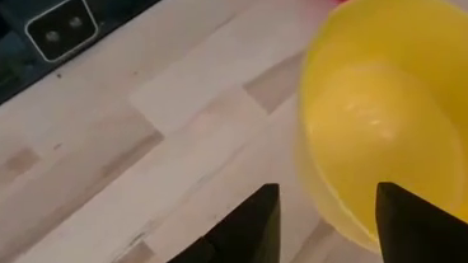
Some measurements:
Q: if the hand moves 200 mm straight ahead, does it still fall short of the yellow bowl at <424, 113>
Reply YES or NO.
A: NO
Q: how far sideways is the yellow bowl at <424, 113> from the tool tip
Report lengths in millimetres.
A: right 53
